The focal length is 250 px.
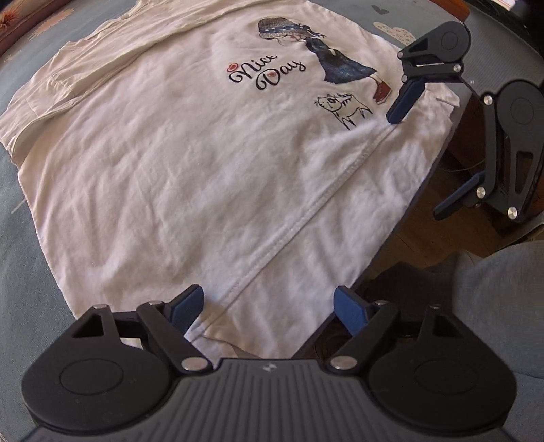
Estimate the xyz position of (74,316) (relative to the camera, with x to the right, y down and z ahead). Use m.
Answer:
(-0.149, 0.067, 0.142)

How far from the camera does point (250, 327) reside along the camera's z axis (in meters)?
0.156

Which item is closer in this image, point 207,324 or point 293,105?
point 207,324

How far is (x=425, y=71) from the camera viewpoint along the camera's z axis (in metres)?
0.148

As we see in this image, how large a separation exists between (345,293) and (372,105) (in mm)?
198

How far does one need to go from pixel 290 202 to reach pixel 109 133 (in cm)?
17.4

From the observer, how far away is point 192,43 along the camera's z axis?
0.750ft

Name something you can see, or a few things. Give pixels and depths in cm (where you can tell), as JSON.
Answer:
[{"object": "blue-grey cloth", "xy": [20, 238]}, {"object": "small cat", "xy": [340, 109], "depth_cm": 21.1}, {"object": "stitched hem", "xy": [309, 213], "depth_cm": 18.1}]

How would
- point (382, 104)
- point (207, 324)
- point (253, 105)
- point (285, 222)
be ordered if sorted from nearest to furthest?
point (207, 324), point (285, 222), point (253, 105), point (382, 104)

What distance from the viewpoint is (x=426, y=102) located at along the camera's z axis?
231mm

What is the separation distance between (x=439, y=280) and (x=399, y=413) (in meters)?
0.297

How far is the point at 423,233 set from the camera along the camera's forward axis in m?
0.715

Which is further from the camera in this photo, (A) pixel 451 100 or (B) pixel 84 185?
(A) pixel 451 100

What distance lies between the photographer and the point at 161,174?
0.581 ft

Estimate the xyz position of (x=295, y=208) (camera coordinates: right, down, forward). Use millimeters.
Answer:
(19, -15, 181)

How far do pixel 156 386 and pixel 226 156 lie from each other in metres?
0.168

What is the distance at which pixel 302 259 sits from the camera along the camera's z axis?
171 mm

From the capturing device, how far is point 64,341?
0.182 feet
